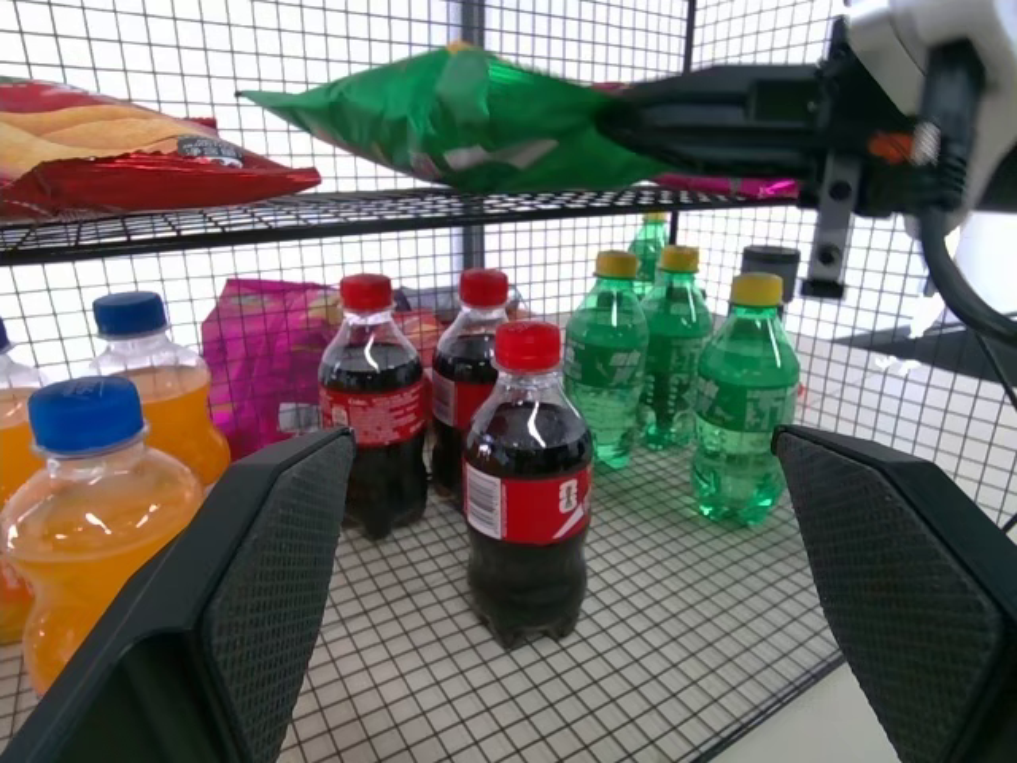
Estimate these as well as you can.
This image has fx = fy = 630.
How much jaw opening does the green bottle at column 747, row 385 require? 2.2 inches
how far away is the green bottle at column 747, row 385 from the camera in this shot 14.2 inches
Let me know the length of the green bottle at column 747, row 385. 6.0 inches
